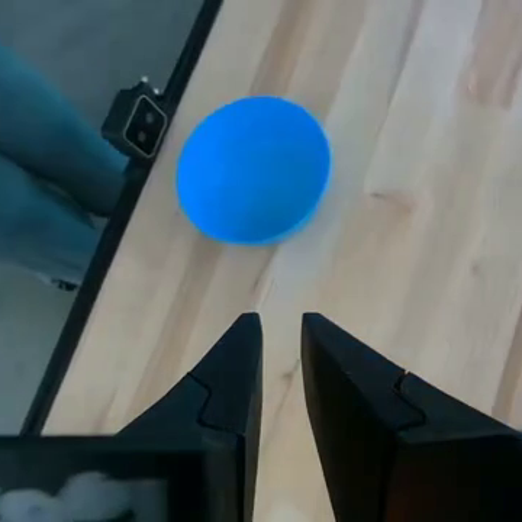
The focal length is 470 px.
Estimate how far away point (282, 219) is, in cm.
37.0
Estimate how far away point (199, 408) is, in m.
0.065
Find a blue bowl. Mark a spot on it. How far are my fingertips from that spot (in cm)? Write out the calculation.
Where the fingertips would meet: pixel (290, 338), depth ~ 10.9 cm
Blue bowl: pixel (255, 157), depth ~ 39.7 cm
Ahead = object depth - fingertip depth = 39.7 - 10.9 = 28.8 cm
Right of the fingertips ~ -0.1 cm
Down from the fingertips ~ -10.3 cm
Total distance = sqrt(ahead**2 + right**2 + down**2) = sqrt(28.8**2 + (-0.1)**2 + (-10.3)**2) = 30.6 cm
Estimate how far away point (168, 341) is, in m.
0.387
